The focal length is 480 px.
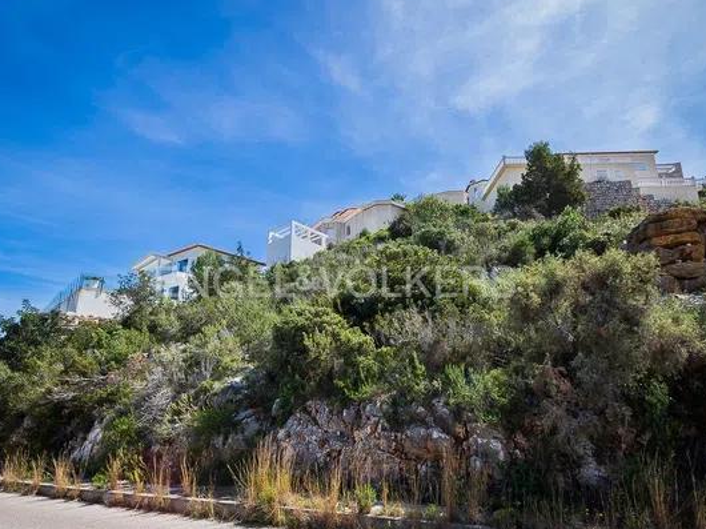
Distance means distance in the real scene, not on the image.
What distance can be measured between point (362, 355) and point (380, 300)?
2028mm

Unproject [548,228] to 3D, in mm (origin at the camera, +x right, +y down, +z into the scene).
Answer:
(7355, -1338, 18334)

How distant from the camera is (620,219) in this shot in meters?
18.8

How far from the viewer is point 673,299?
640cm

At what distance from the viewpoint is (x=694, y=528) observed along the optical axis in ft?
14.2

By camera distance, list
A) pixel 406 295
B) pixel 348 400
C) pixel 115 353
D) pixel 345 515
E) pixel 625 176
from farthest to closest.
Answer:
pixel 625 176 > pixel 115 353 > pixel 406 295 > pixel 348 400 > pixel 345 515

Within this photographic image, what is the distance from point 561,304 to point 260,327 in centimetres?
761

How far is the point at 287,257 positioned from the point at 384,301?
80.7 ft

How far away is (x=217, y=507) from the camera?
6251 mm

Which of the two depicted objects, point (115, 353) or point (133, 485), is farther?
point (115, 353)

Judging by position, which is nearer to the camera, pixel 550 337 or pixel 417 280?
pixel 550 337

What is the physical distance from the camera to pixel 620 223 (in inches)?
667

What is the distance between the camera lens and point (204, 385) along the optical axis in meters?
9.20

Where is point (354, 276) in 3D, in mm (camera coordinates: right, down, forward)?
(42, 314, 12037)

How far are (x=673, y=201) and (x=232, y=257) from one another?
26.7 m

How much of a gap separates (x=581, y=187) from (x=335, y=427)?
27361 millimetres

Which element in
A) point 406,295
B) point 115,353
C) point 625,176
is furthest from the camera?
point 625,176

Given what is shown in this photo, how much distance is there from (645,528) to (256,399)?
20.0ft

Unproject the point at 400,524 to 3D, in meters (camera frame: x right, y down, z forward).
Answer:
(0.51, 2.83, 5.12)

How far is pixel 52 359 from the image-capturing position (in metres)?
14.1

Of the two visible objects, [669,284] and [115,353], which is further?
[115,353]

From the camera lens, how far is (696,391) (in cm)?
551

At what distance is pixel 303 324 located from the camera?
27.4ft
